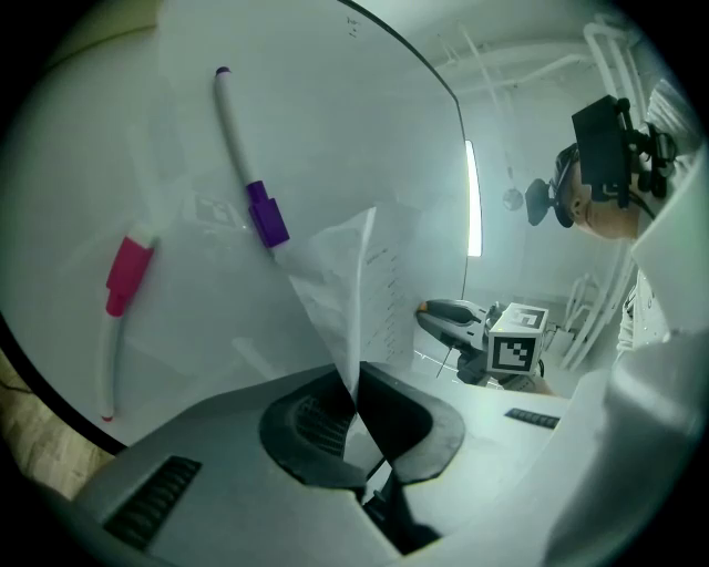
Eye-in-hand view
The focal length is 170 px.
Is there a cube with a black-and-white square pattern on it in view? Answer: Yes, there is.
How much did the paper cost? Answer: Can't tell from the photo.
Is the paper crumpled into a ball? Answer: No, it isn't.
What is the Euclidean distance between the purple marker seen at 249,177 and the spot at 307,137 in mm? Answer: My estimate is 56 millimetres.
